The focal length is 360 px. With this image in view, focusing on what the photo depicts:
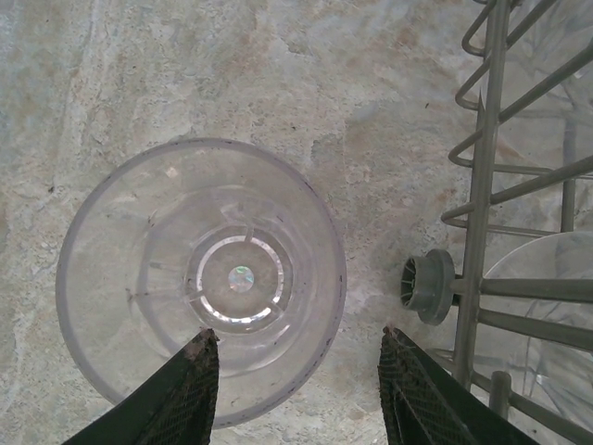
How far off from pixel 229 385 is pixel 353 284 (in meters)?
0.082

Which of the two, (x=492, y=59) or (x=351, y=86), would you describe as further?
(x=351, y=86)

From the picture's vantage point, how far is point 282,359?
19.3 cm

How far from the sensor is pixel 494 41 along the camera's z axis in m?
0.136

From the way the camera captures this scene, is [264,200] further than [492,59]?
Yes

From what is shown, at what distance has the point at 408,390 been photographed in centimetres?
7.4

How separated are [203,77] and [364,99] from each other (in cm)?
9.5

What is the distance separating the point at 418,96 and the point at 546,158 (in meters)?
0.081

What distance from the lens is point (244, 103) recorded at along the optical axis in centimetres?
20.8

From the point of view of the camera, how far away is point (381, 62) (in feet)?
0.702

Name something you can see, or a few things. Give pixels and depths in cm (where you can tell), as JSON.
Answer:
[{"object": "clear cup", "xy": [199, 279]}, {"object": "dish rack", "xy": [482, 185], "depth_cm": 12.5}]

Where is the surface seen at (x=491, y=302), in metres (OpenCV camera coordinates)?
(0.101, 0.040, 0.186)

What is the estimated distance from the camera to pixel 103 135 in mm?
204

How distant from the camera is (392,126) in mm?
208

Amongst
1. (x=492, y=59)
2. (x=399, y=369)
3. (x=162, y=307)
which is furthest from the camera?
(x=162, y=307)

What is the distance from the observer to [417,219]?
200 millimetres

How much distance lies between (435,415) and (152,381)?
0.051 metres

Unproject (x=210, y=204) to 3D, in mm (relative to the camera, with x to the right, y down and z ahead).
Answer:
(-49, -12, 213)
